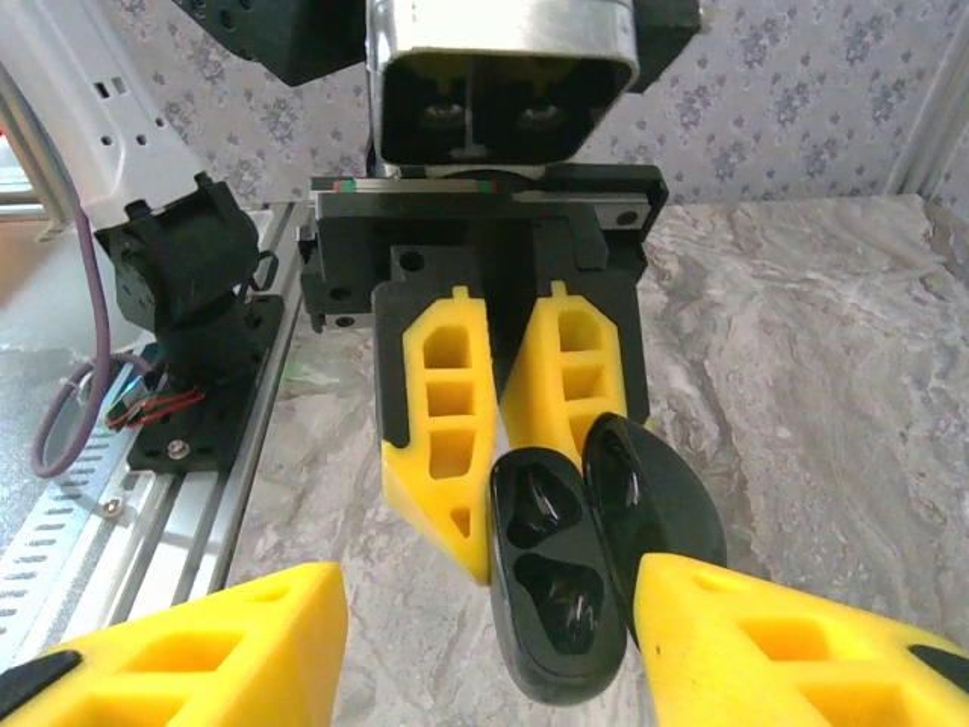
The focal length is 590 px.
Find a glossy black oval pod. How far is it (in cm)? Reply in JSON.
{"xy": [560, 627], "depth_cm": 10.4}
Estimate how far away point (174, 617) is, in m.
0.073
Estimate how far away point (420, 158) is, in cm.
13.6
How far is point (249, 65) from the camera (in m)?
0.601
